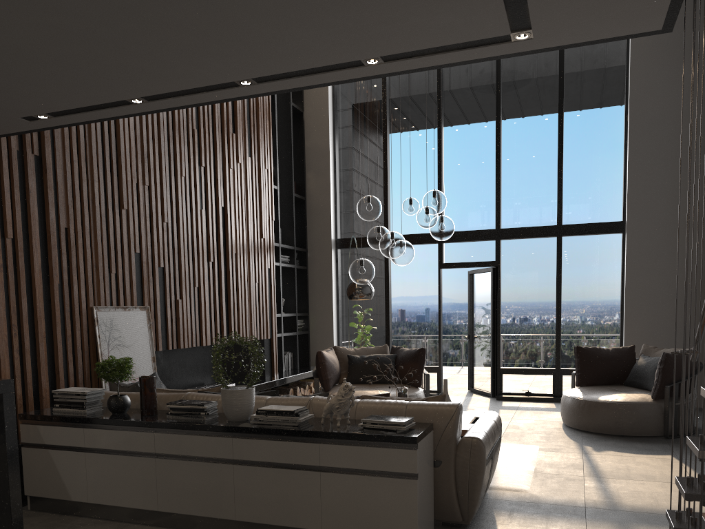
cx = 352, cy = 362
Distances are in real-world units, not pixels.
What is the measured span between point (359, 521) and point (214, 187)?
4872 mm

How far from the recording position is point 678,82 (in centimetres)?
775

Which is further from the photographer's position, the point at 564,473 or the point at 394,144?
the point at 394,144

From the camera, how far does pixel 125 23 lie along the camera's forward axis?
262 cm

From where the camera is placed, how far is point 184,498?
382cm

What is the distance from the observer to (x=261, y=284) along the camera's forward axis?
798 cm

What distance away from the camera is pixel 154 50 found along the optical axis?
9.50 feet

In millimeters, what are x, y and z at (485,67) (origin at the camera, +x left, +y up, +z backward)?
(-1936, 4314, -8802)

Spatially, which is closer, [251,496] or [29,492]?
[251,496]

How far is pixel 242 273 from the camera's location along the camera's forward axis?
7522 millimetres

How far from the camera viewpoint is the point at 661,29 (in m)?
2.78

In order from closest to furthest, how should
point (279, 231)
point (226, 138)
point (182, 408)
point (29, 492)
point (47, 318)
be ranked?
point (182, 408), point (29, 492), point (47, 318), point (226, 138), point (279, 231)

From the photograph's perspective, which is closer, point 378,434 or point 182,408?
point 378,434

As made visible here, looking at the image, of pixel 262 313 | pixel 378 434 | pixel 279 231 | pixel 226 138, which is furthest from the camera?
pixel 279 231

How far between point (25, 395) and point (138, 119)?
2829mm

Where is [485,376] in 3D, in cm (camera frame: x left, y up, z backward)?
(-209, -22, -944)

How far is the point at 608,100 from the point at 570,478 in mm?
5946

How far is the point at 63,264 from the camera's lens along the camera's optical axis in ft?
16.1

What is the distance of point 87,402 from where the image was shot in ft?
13.9

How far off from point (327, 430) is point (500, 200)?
6.48 meters

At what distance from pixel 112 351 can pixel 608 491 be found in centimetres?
427

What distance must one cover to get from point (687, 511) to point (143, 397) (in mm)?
3218

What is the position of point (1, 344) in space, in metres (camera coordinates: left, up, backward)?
(2.54, 0.13, -4.37)
